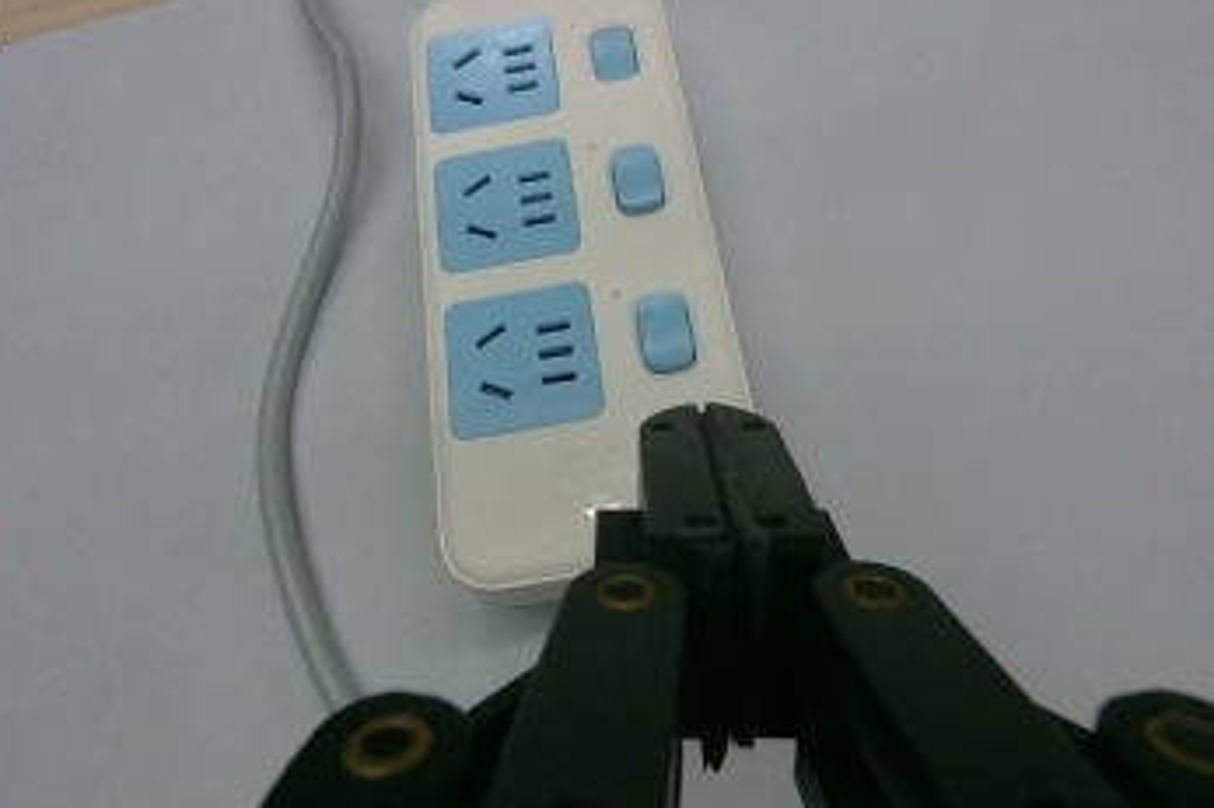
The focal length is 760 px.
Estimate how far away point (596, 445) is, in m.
0.163
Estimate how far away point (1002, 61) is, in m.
0.224
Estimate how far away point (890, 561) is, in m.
0.178
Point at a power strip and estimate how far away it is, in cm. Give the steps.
Position in the image: (575, 292)
Opposite edges: (428, 303), (722, 285)
Size in pixels = sqrt((722 - 428)**2 + (303 - 285)**2) = 295 px
Physical size ~ 6.9 cm
Depth = focal length * physical size / size in pixels = 760 * 6.9 / 295 = 17.8 cm
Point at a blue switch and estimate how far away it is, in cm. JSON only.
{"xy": [662, 320], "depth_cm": 16.9}
